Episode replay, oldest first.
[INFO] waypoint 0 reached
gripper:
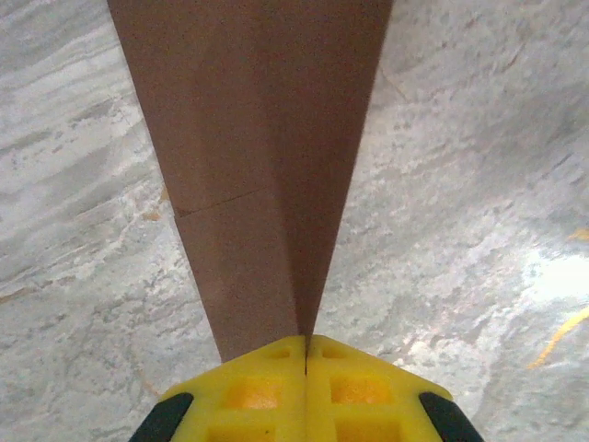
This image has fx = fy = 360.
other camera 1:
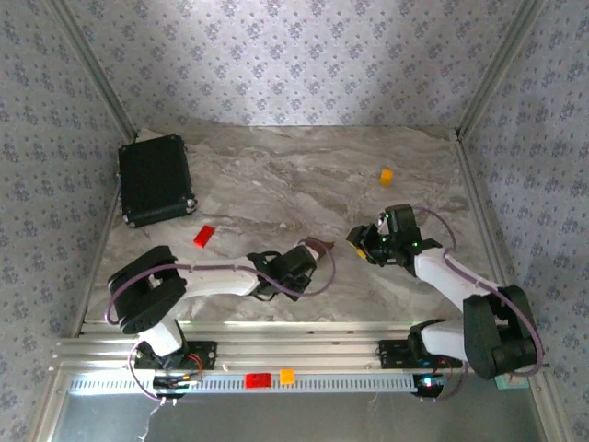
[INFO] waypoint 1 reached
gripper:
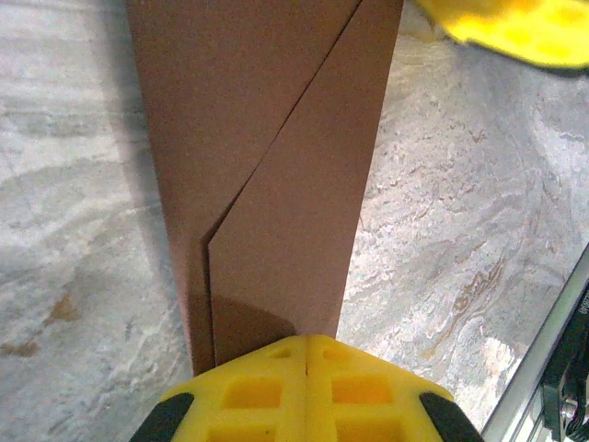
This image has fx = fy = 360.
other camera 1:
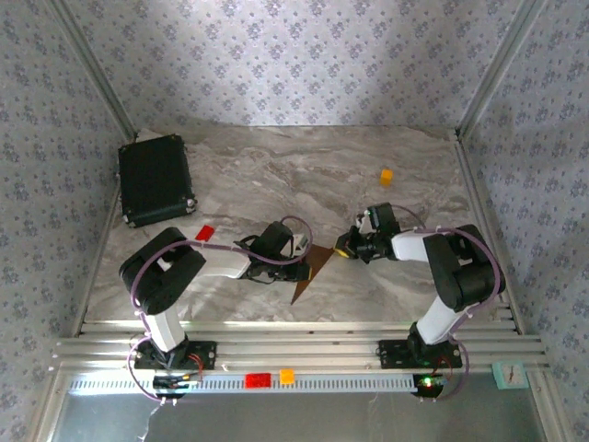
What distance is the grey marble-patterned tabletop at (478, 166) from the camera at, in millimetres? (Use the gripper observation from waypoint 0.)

106 mm

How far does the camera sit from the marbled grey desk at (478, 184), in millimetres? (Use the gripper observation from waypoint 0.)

106 mm

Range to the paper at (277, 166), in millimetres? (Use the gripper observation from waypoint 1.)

83 mm

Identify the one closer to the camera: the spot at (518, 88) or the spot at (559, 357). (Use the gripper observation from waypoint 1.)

The spot at (518, 88)

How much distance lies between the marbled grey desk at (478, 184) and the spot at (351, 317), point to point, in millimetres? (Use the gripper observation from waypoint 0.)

54 mm

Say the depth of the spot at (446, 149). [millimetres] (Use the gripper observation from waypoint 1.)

132 mm

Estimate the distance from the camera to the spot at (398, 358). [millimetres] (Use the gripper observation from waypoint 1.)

128 mm

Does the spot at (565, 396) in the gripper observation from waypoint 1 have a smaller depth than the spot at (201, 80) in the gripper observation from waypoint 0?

No

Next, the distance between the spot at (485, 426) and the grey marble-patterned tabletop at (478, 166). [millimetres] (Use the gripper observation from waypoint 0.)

77 mm

